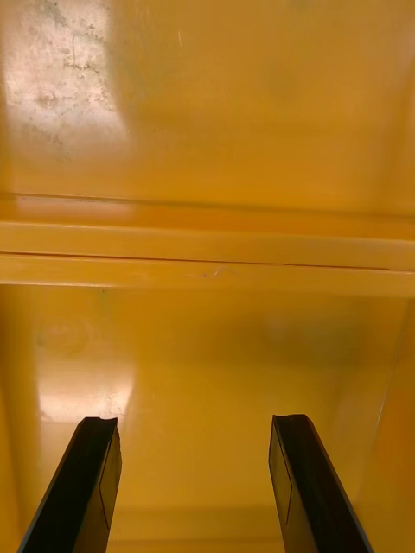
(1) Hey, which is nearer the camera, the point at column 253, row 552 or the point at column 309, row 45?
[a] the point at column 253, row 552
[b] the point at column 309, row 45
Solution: [b]
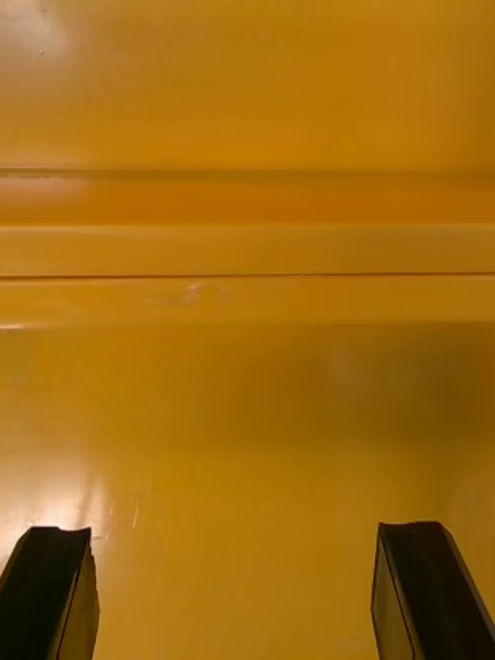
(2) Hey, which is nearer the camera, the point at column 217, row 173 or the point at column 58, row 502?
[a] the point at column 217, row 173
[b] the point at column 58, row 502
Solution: [a]
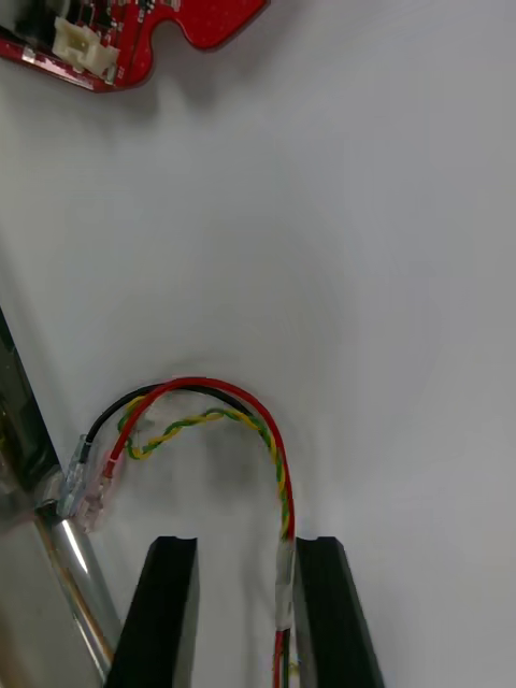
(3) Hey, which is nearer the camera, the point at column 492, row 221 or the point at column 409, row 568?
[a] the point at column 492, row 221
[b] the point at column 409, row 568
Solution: [a]
